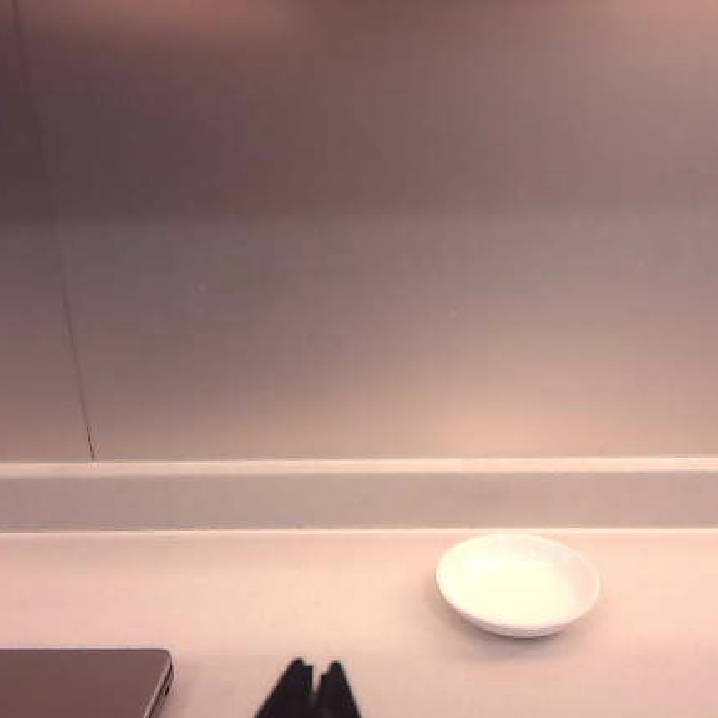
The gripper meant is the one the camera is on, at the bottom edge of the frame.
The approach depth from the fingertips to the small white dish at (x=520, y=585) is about 303 mm.
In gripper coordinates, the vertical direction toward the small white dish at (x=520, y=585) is down.
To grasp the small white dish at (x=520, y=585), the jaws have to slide right.
